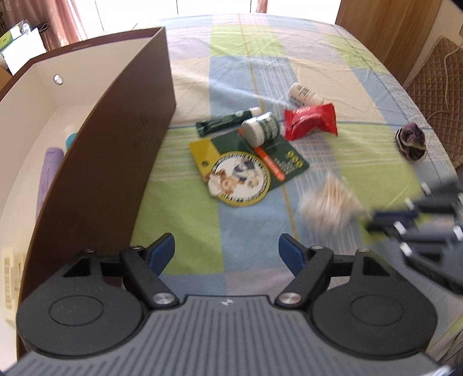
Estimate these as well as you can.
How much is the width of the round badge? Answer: Approximately 63 millimetres.
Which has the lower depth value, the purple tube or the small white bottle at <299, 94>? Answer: The purple tube.
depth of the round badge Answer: Approximately 227 millimetres.
